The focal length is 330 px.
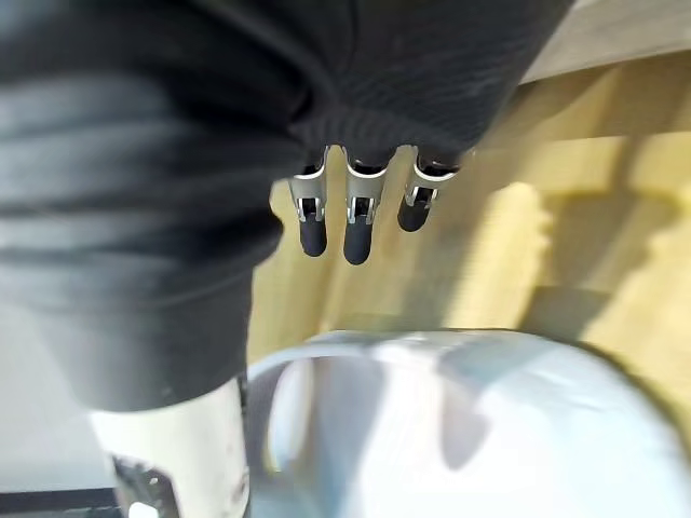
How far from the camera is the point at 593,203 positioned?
4.84 inches

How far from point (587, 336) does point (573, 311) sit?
0.010 metres

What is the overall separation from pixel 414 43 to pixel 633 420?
0.126 meters

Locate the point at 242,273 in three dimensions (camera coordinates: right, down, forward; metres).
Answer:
(-0.015, 0.000, 0.051)

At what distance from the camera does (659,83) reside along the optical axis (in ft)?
0.345

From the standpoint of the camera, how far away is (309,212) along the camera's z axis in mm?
147

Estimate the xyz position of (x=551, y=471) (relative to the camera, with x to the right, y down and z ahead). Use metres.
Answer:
(0.077, 0.072, 0.115)

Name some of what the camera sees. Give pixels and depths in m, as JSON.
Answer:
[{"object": "grey slipper", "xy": [464, 422], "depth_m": 0.137}]

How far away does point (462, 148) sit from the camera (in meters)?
0.075

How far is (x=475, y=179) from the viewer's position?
0.158m

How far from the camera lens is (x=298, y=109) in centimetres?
4.8

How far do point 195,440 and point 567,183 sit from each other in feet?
0.494

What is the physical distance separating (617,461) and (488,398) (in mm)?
40

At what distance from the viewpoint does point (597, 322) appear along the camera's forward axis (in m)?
0.124

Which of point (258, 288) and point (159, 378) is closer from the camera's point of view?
point (159, 378)

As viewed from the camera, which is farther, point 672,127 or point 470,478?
point 470,478

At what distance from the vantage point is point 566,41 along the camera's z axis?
0.107 m
